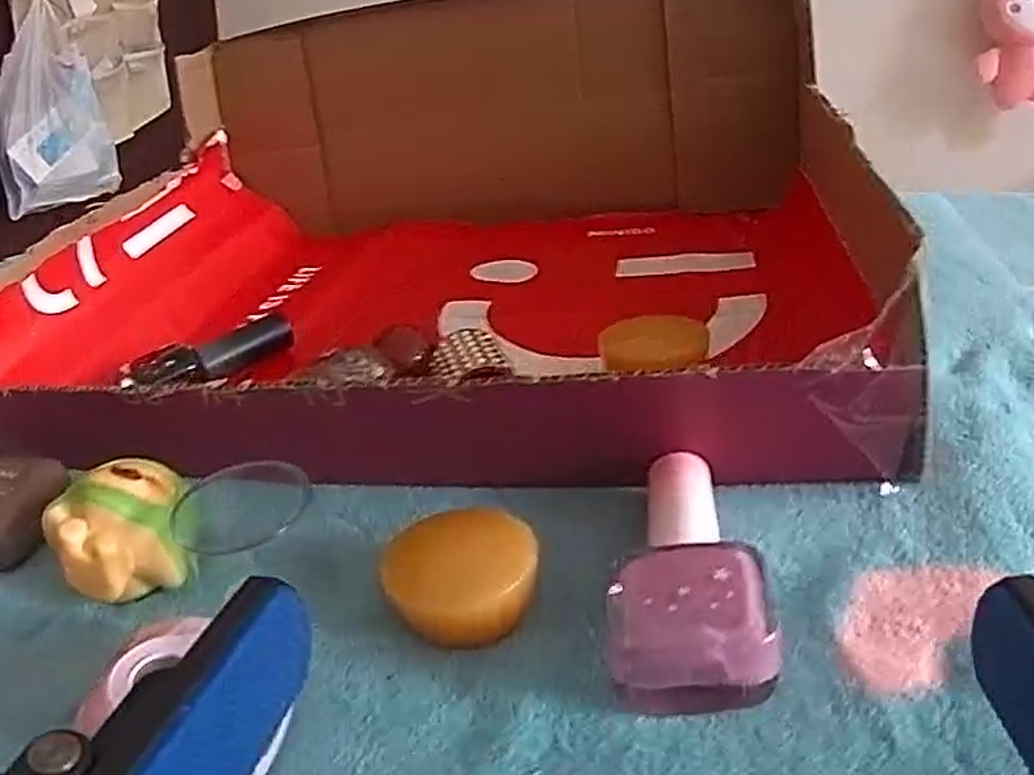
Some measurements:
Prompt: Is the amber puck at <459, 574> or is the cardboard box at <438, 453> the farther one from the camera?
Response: the cardboard box

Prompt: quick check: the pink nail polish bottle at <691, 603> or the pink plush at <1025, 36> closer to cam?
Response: the pink nail polish bottle

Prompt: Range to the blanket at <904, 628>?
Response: 6.6 in

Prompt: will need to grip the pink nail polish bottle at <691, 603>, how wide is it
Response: 1.3 in

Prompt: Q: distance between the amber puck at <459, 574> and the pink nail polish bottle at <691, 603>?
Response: 2.1 in

